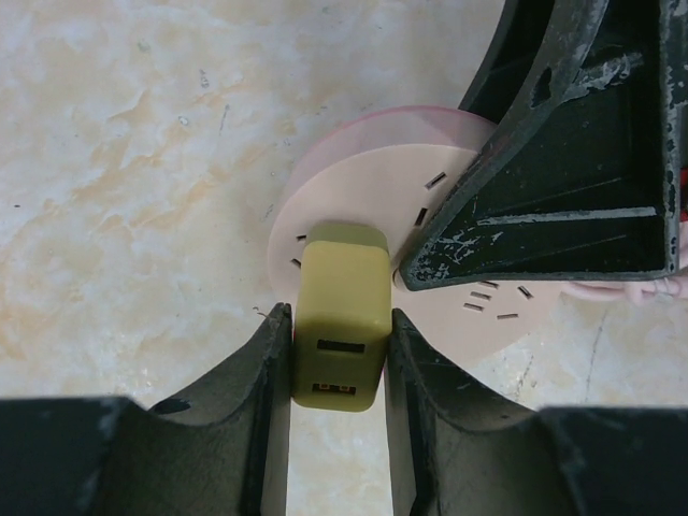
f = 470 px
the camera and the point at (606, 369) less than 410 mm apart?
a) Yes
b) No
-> a) Yes
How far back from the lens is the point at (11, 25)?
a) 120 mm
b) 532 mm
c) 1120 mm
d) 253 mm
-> d) 253 mm
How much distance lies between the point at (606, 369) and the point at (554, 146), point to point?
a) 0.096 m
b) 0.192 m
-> b) 0.192 m
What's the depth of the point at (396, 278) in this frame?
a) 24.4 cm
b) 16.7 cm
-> b) 16.7 cm
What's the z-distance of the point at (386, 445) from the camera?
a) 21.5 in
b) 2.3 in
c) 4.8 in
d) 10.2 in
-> d) 10.2 in
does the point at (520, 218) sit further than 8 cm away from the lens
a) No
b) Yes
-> b) Yes
